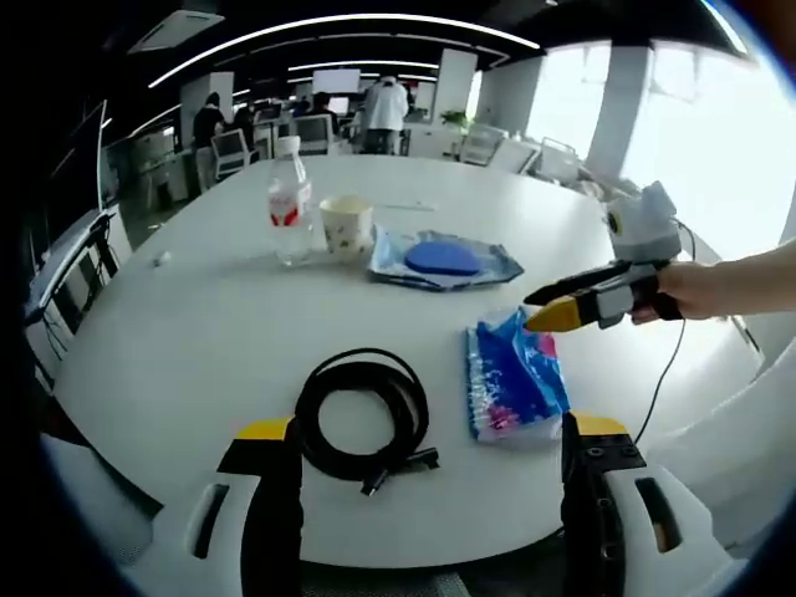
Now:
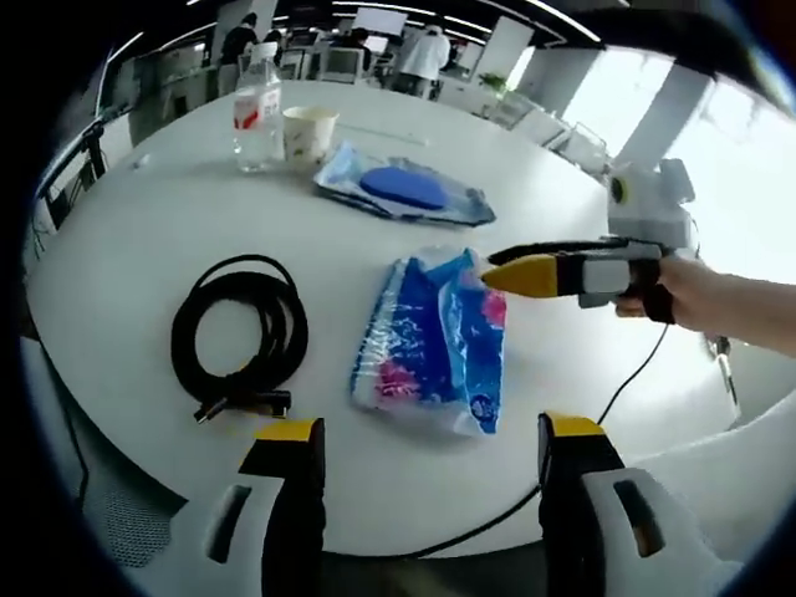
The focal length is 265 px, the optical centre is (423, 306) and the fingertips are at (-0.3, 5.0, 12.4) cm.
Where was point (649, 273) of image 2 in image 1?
[650, 287]
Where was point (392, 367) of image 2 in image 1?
[495, 408]
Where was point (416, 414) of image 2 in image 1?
[525, 434]
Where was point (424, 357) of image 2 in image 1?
[516, 394]
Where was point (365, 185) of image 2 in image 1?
[411, 265]
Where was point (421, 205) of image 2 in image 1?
[463, 273]
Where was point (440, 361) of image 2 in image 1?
[530, 393]
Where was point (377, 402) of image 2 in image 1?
[495, 435]
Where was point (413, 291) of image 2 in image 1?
[489, 348]
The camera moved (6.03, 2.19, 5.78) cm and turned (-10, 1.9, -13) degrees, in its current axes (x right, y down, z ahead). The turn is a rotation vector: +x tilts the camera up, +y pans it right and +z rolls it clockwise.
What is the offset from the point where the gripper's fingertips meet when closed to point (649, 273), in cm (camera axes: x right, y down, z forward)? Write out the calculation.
In image 1: (650, 287)
Lens distortion: too large to triangulate
Depth by eye: about 13.6 cm
Right of the camera: about 16.2 cm
Down from the camera: about -2.4 cm
Offset = (right, down, depth) - fingertips = (16.2, -2.4, 13.6) - (-0.3, 5.0, 12.4) = (16.5, -7.4, 1.2) cm
Between the fingers? no
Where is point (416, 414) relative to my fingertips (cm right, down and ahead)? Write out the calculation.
In image 1: (525, 434)
Lens distortion: too large to triangulate
Depth by eye: about 15.2 cm
Right of the camera: about -0.4 cm
Down from the camera: about 6.5 cm
Offset = (right, down, depth) - fingertips = (-0.4, 6.5, 15.2) - (-0.3, 5.0, 12.4) = (-0.1, 1.5, 2.8) cm
Between the fingers? no
